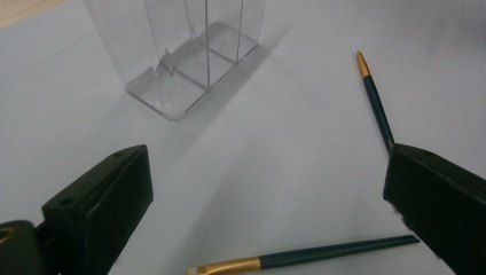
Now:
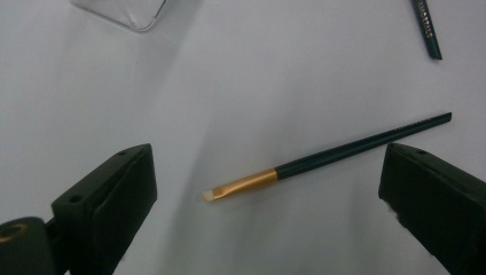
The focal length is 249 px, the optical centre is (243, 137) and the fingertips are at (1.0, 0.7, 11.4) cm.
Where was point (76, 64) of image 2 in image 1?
[110, 133]
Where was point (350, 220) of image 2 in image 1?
out of view
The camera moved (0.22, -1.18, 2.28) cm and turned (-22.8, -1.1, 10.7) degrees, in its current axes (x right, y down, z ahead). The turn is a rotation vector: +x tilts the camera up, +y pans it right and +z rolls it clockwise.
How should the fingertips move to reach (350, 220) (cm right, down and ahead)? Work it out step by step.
Match in image 1: out of view, so can't triangulate
Depth by eye ≈ 13.5 cm
Right of the camera = (x − centre x) × depth / focal length = (350 − 243) × 13.5 / 249 = 5.8 cm
Down from the camera = (y − centre y) × depth / focal length = (220 − 137) × 13.5 / 249 = 4.5 cm
Offset = (right, down, depth) − fingertips = (5.8, 4.5, 13.5) − (1.0, 0.7, 11.4) = (4.8, 3.8, 2.1) cm
Is that point where the fingertips would close? no
